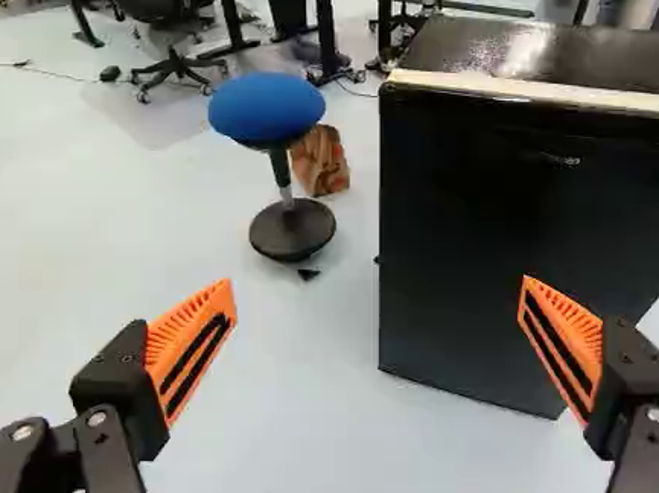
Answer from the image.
[request] what is distance between the brown paper bag and the blue stool
[millimetres] Tell me briefly.
[reply] That's roughly 541 mm.
[request] For my depth test, please say which of the blue stool and the brown paper bag is the farther object. Tell me briefly.
[reply] The brown paper bag is deeper.
[request] Checking: how far is the fridge from my camera right now, in millimetres? Tell me briefly.
[reply] Close to 552 mm.
